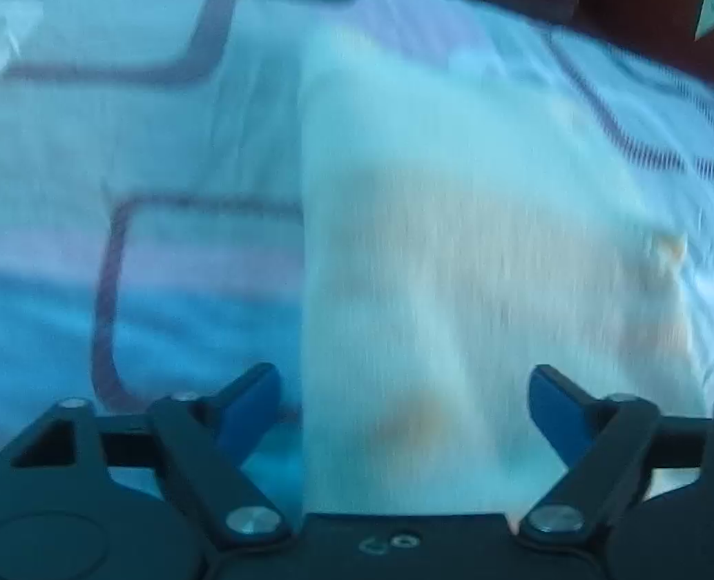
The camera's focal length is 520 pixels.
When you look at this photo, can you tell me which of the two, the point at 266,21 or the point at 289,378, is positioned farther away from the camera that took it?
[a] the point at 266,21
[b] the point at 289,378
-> [a] the point at 266,21
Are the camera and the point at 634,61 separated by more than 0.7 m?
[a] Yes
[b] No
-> [b] No
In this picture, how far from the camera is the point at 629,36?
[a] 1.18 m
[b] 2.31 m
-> [a] 1.18 m
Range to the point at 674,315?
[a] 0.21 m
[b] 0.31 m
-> [a] 0.21 m
